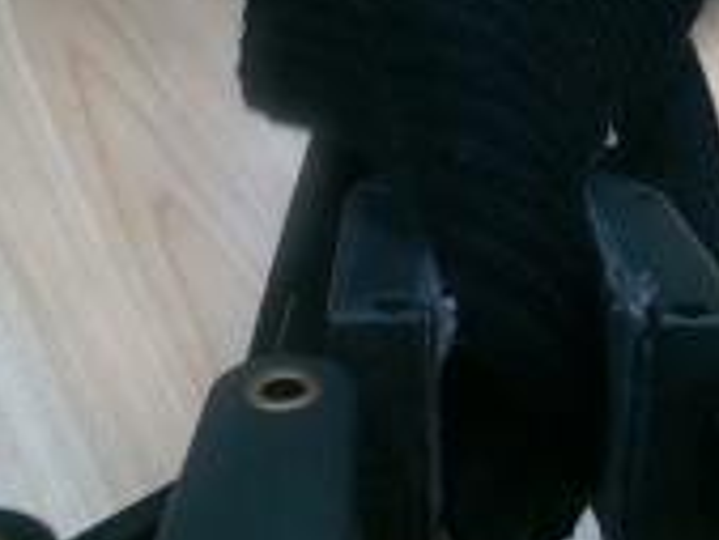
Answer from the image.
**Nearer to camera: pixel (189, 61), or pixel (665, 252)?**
pixel (665, 252)

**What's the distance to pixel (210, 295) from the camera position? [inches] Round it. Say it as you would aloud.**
eight inches

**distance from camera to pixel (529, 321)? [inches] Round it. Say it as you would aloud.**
three inches

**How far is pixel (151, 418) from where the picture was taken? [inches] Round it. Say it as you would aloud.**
seven inches

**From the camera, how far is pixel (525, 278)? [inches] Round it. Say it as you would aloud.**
three inches

